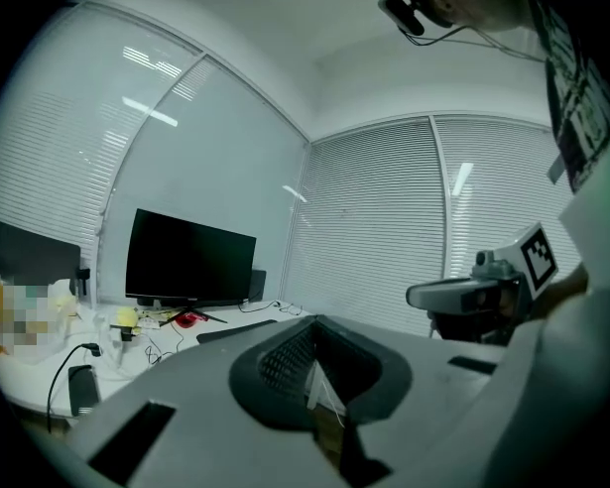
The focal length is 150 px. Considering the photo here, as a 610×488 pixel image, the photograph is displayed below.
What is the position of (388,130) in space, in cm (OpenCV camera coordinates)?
(71.5, -99.2, 100.5)

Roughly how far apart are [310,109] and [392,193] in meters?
1.528

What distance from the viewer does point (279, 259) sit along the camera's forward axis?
1.324 meters

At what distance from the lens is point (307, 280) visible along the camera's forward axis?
3.959 ft

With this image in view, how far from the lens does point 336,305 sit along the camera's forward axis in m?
1.024

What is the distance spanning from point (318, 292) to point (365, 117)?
1.710m

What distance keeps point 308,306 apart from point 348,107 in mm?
2102

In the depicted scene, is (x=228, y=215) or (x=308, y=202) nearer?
(x=228, y=215)

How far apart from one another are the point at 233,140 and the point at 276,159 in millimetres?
412

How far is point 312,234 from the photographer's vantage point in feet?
4.141

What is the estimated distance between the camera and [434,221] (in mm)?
743

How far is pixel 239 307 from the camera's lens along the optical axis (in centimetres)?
91.8

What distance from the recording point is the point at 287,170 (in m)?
1.311

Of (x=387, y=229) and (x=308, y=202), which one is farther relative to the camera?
(x=308, y=202)

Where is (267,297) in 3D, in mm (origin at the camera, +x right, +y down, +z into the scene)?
(-325, 456, 1230)

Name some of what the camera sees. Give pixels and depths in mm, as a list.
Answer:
- black monitor (189, 259): 608 mm

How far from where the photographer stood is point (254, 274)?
1.055m
